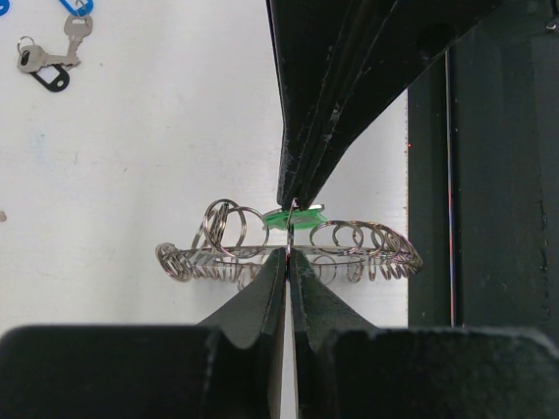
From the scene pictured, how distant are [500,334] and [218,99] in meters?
0.311

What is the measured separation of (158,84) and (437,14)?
0.290m

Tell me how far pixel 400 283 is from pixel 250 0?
26.7cm

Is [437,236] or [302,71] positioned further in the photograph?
[437,236]

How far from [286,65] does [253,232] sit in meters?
0.210

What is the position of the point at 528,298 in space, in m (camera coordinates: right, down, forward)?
(0.179, 0.064, 0.268)

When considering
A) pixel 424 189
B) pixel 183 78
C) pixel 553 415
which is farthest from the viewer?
pixel 183 78

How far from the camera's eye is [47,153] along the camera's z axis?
0.320m

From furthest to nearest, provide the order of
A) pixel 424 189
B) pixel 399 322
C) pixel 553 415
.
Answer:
pixel 424 189 > pixel 399 322 > pixel 553 415

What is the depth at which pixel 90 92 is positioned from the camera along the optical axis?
1.077ft

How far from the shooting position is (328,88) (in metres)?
0.098

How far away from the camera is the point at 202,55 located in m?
0.327

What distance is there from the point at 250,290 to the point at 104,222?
24.1 cm

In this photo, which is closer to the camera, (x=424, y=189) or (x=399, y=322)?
(x=399, y=322)

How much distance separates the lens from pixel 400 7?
2.98 inches

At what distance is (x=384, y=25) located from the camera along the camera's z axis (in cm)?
8.0

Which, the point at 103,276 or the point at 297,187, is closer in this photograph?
the point at 297,187

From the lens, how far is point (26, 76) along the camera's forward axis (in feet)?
1.101

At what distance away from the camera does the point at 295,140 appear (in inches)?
4.53

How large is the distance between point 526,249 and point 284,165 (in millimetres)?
238

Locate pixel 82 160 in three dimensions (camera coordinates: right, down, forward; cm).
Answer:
(-16.0, -4.0, 31.7)

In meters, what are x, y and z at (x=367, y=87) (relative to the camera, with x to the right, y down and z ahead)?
(0.022, -0.030, 0.094)

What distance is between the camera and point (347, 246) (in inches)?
11.35
